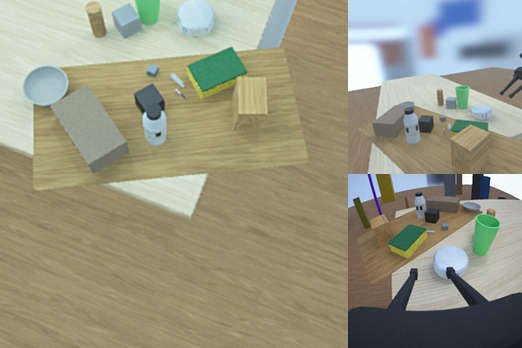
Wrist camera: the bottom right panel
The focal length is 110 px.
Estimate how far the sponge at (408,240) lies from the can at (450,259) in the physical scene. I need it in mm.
About 133 mm
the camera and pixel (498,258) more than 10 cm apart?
Yes
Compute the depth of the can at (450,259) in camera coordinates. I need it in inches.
About 9.5 in
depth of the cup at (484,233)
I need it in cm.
About 22.0 cm
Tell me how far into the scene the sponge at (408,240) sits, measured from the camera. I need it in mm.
About 288 mm
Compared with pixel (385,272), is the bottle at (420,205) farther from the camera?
Yes
